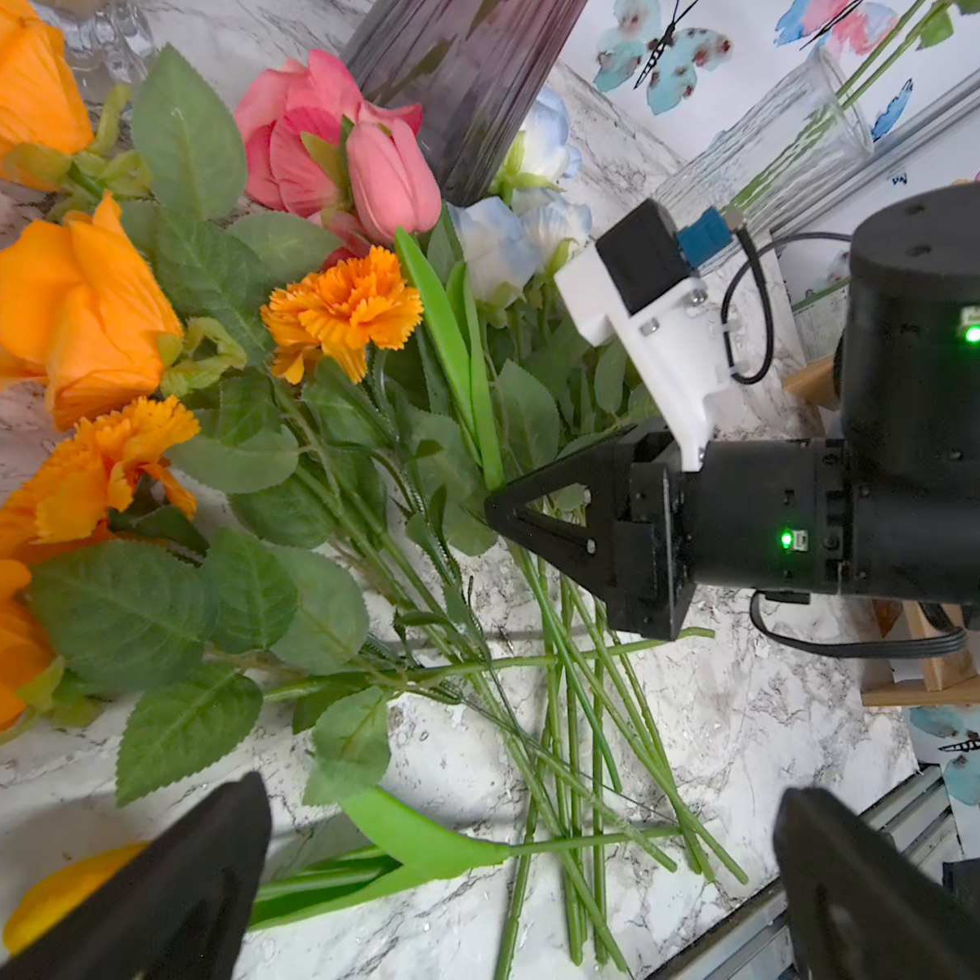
For the TCP to reach the pink tulip @ column 390, row 178, what translation is needed in the TCP frame?
Left 2.1 inches, up 3.8 inches and forward 7.5 inches
Can you see if the orange rose @ column 74, row 314 is left of the fingertips? Answer yes or no.
Yes
Shift the hand to face the purple vase @ column 456, row 55: how much over and up or down?
Left 1.2 inches and up 5.8 inches
Along the tool's pointing axis, how far past the tip is the purple vase @ column 456, row 55?
10.3 inches
Determine the axial distance between the fingertips and the orange marigold @ column 352, row 304.
6.4 inches
alignment move for the orange marigold @ column 352, row 304?
Left 2.6 inches and up 2.1 inches
